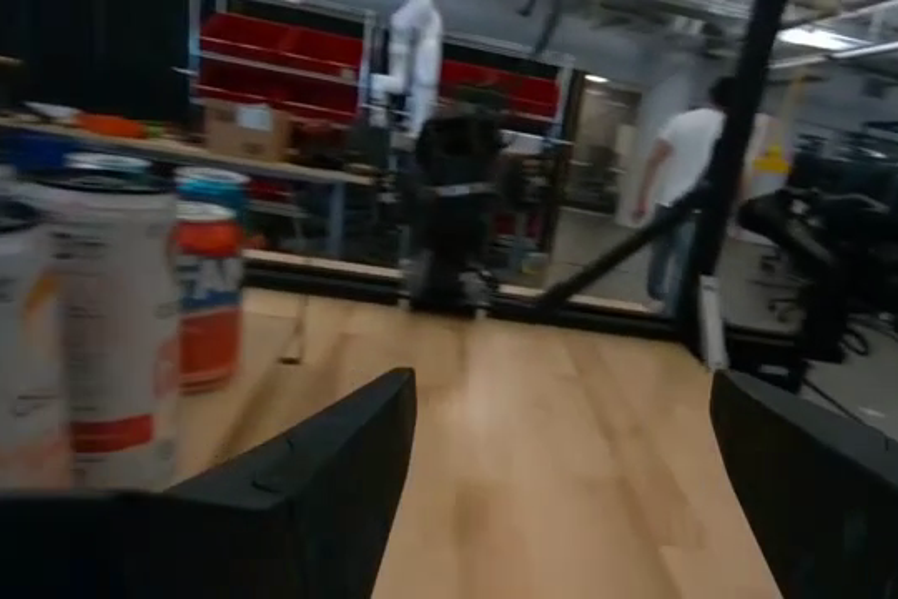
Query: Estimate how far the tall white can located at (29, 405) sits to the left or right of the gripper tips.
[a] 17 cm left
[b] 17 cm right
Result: a
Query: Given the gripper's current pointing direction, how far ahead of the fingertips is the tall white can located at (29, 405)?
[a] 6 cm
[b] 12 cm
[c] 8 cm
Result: a
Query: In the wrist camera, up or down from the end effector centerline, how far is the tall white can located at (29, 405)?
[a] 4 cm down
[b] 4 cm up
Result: a
